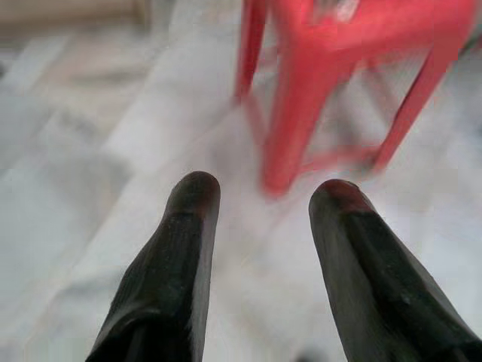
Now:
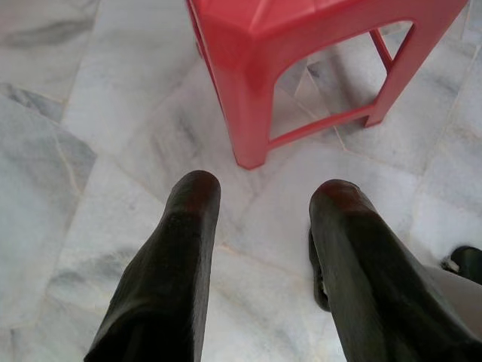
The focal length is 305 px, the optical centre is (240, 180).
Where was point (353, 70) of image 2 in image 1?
[361, 128]
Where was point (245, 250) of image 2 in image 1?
[265, 271]
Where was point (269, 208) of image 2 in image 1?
[289, 234]
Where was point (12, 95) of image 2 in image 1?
[64, 120]
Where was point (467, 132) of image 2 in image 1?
[456, 183]
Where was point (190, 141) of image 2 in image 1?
[220, 170]
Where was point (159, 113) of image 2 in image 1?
[195, 146]
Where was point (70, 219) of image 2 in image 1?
[94, 231]
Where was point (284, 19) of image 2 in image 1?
[351, 36]
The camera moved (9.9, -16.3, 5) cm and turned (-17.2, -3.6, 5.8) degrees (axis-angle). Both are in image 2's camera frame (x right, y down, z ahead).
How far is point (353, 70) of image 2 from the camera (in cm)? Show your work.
In image 1: (361, 128)
Lens distortion: small
With the camera's turn undone = (361, 128) rotated by (17.2, 3.6, -5.8) degrees = (387, 7)
Disparity in y = 7 - 70 = -63 px
Pixels from centre = 7 - 180 = -173 px
Depth = (focal length * move down - pixels from centre * move ahead) / disparity = (305 * (-16.3) - (-173) * 5) / (-63) = (-4971.5 - (-865)) / (-63) = -4106.5 / (-63) = 65.2 cm
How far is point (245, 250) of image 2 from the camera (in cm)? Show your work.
In image 1: (265, 271)
Lens distortion: small
With the camera's turn undone = (265, 271) rotated by (17.2, 3.6, -5.8) degrees = (287, 174)
Disparity in y = 174 - 250 = -76 px
Pixels from centre = 174 - 180 = -6 px
Depth = (focal length * move down - pixels from centre * move ahead) / disparity = (305 * (-16.3) - (-6) * 5) / (-76) = (-4971.5 - (-30)) / (-76) = -4941.5 / (-76) = 65.0 cm
